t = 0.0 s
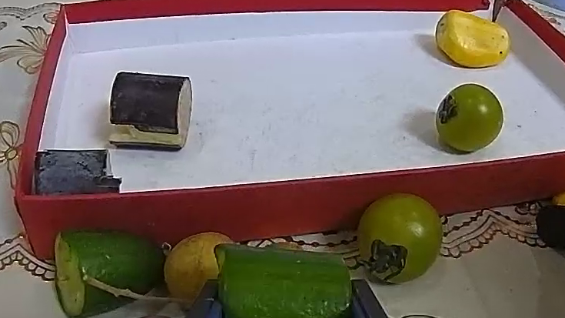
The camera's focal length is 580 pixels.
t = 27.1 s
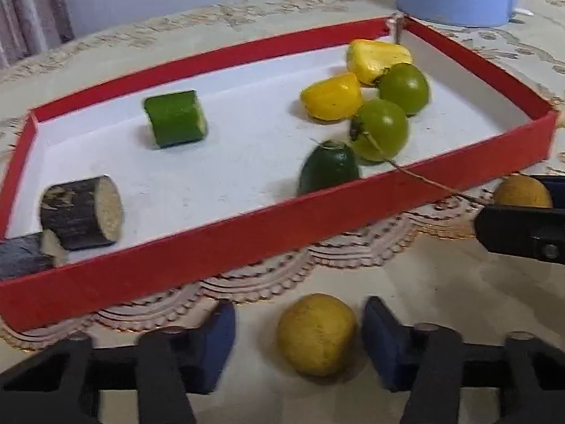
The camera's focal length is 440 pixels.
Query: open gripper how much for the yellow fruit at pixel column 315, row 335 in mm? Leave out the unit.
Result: 28
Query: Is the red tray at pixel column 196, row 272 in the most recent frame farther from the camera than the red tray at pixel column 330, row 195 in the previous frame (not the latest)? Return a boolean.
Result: false
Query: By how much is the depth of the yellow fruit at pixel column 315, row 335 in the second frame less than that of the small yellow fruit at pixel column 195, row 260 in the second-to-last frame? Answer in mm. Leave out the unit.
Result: 55
